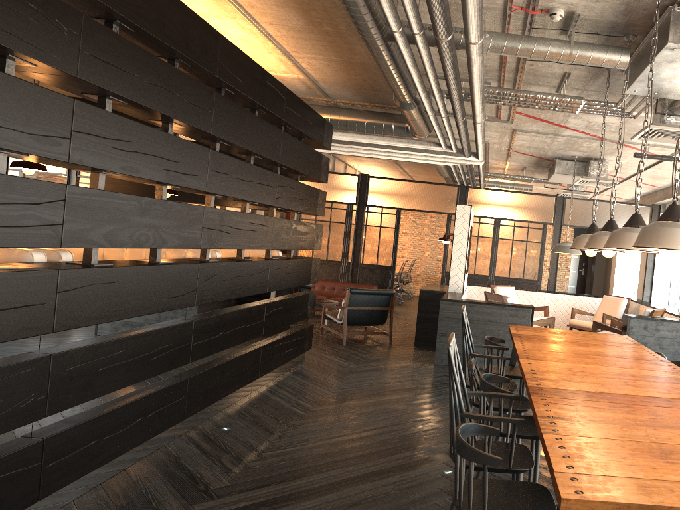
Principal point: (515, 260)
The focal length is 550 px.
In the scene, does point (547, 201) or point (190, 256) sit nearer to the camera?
point (190, 256)

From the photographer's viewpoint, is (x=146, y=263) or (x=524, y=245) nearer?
(x=146, y=263)

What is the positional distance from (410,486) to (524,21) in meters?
3.17

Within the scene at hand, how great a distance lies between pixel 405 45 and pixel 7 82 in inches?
78.9

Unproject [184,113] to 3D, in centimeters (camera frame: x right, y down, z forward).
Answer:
(-202, -90, 336)

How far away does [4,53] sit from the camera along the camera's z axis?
2209mm

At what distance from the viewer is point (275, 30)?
454 cm

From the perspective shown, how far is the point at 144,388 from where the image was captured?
3.33m

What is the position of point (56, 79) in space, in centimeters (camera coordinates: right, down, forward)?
(-213, -84, 256)

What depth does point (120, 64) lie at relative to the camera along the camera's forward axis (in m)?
2.76

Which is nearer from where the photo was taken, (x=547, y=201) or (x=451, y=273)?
(x=451, y=273)

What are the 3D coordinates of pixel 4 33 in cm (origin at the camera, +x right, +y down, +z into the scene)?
(-195, -87, 211)

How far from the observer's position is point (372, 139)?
23.1 feet

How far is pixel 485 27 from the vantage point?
13.3 feet

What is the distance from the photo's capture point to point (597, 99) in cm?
556

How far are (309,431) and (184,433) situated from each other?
0.82 m

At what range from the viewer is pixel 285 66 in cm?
550

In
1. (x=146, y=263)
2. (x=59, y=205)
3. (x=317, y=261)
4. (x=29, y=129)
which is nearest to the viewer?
(x=29, y=129)

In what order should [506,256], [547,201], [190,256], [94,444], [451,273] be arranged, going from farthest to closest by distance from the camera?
1. [506,256]
2. [547,201]
3. [451,273]
4. [190,256]
5. [94,444]

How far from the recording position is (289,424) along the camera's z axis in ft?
13.9

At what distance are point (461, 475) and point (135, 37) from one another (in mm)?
2946

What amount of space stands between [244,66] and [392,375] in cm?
344

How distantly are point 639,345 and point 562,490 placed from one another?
10.7 feet
